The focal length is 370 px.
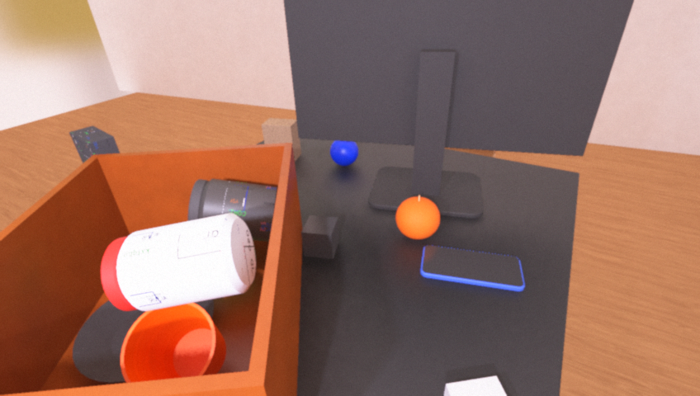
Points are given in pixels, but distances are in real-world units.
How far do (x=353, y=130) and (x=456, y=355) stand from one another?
0.450 meters

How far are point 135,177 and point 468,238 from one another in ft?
1.797

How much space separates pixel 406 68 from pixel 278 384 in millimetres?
539

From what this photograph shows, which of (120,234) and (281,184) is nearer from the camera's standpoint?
(281,184)

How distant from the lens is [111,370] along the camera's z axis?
1.380 feet

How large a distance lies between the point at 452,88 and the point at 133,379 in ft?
1.989

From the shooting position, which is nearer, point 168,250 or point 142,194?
point 168,250

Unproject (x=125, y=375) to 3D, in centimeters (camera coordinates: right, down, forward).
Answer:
(-20.6, 16.4, 34.0)

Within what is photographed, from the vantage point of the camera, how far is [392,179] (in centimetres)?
79.8

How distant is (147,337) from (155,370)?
3.6cm

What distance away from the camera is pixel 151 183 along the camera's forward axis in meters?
0.582

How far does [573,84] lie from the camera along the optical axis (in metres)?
0.601

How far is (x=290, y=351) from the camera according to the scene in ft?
1.263

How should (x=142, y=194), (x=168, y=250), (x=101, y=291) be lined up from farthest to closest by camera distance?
(x=142, y=194)
(x=101, y=291)
(x=168, y=250)

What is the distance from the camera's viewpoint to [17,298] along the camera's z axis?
15.60 inches

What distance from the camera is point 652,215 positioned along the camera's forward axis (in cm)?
218.4

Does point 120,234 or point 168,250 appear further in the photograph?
point 120,234

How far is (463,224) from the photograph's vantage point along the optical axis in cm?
66.6

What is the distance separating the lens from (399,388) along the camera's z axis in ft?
1.342

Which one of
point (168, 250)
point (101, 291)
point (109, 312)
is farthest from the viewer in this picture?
point (101, 291)

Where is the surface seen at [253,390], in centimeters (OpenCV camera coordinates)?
(-6.2, 12.5, 24.0)

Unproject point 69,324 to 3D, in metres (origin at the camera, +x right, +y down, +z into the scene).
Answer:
(-0.356, 0.161, 0.471)

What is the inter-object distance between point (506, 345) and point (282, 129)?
64.3 centimetres
